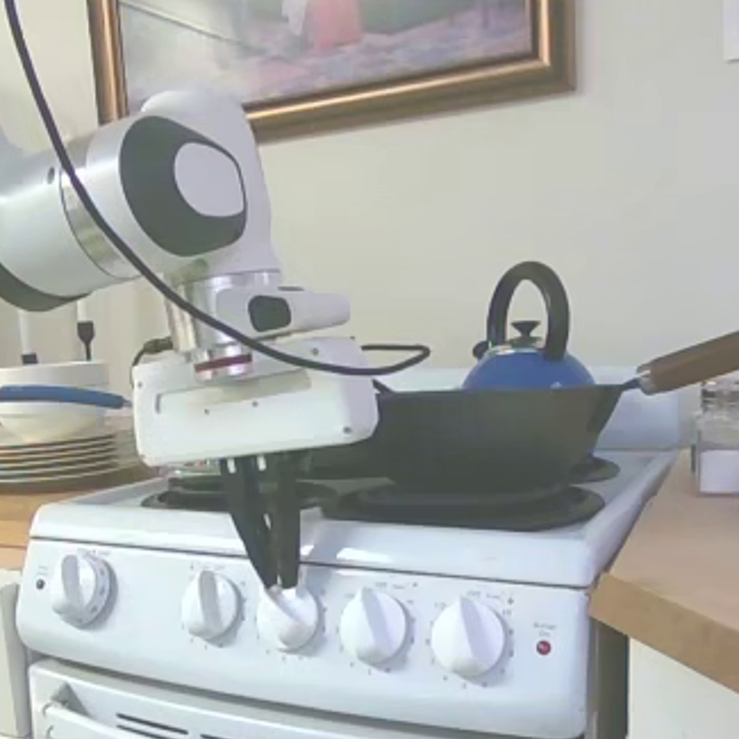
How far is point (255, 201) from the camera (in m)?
0.62
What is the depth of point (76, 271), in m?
0.56
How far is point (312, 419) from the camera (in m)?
0.60
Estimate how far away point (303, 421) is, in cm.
60.9
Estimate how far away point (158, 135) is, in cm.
52.6
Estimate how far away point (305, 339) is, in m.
0.59
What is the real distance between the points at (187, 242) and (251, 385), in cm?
12.5
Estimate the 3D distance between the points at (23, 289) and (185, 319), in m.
0.11
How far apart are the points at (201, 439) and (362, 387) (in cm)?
13.4
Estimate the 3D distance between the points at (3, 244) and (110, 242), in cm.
7.8
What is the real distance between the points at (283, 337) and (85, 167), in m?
0.16
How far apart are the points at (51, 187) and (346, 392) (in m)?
0.22
